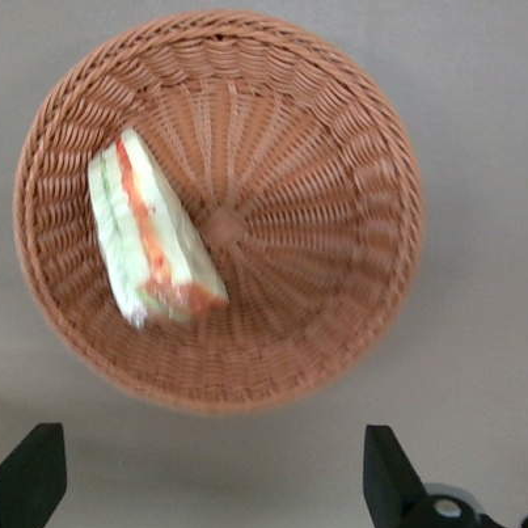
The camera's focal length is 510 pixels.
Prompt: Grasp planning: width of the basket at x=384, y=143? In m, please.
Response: 0.289 m.

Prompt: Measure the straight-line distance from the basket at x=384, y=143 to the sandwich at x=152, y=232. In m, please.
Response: 0.170 m.

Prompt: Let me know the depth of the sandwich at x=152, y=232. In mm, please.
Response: 315 mm.

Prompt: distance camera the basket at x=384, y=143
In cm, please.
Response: 35.2 cm.

